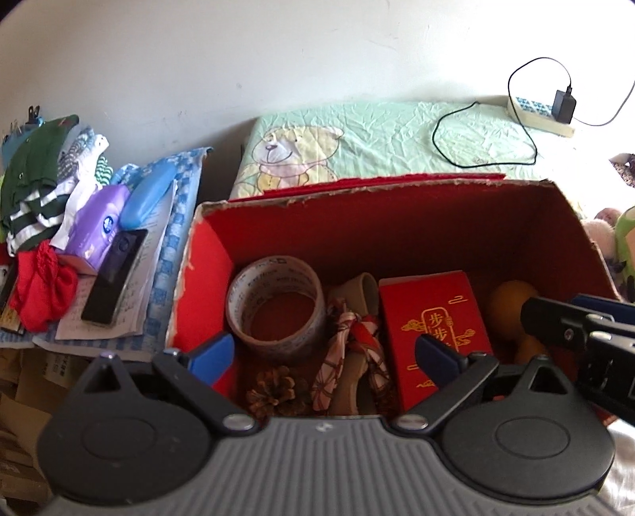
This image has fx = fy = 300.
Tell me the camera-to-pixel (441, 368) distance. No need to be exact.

Around 11 centimeters.

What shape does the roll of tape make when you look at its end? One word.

Ring

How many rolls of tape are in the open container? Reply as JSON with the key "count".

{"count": 1}

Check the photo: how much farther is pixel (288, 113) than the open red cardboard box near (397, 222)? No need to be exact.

Around 30 centimeters.

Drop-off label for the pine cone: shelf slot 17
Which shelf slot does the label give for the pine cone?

Shelf slot 17

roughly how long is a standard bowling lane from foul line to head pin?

It's about 18.3 metres, or 60 feet.

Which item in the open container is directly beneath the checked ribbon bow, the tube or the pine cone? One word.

Tube

